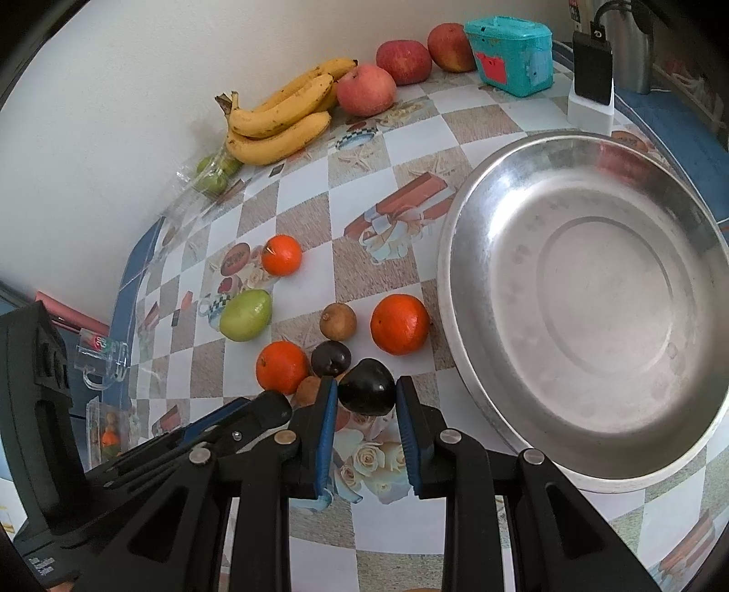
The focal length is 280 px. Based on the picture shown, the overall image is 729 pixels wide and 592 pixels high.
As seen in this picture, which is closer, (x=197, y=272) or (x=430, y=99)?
(x=430, y=99)

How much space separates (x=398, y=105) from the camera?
0.270 meters

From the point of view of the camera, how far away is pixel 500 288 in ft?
0.532

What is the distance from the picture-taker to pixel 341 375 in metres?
0.182

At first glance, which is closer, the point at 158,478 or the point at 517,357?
the point at 158,478

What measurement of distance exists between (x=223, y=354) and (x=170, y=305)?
18.0 cm

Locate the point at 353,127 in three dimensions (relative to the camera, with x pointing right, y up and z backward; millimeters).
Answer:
(-12, 225, -285)

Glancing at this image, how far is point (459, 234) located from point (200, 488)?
6.73 inches

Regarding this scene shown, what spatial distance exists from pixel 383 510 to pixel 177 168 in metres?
0.659

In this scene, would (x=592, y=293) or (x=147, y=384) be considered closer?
(x=592, y=293)

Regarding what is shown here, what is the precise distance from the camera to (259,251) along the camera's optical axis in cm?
28.0

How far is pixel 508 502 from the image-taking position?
0.062m

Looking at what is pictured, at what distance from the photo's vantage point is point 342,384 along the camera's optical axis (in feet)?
0.406

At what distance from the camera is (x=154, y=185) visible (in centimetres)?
45.5

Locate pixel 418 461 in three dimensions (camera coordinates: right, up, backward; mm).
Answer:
(16, -43, -73)

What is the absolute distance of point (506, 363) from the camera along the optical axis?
0.144m

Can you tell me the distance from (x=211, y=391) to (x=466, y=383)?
0.805ft
